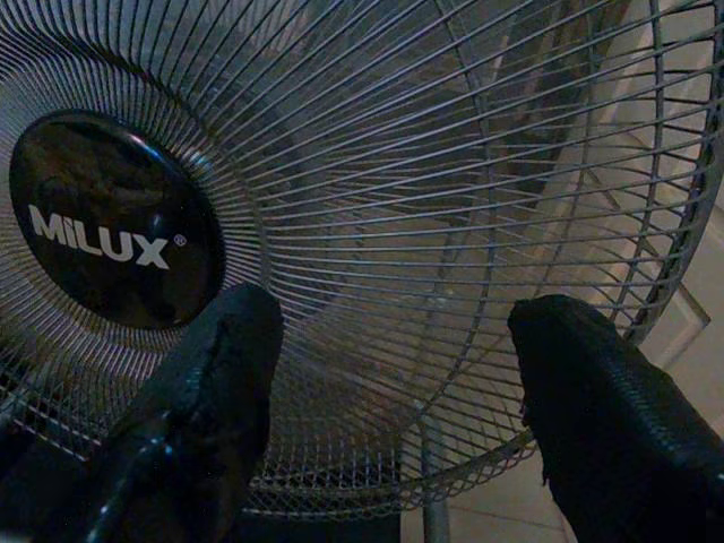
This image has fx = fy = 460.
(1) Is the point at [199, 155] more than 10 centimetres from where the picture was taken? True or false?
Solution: True
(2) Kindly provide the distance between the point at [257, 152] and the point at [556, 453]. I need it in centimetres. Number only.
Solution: 12.2
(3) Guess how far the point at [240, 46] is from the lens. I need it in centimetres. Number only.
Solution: 13.8
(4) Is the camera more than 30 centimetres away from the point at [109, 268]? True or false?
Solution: False
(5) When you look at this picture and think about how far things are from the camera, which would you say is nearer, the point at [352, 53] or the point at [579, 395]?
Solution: point at [579, 395]
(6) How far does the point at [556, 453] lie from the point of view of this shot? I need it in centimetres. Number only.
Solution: 7.8
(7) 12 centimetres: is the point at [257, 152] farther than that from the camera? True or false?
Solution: True
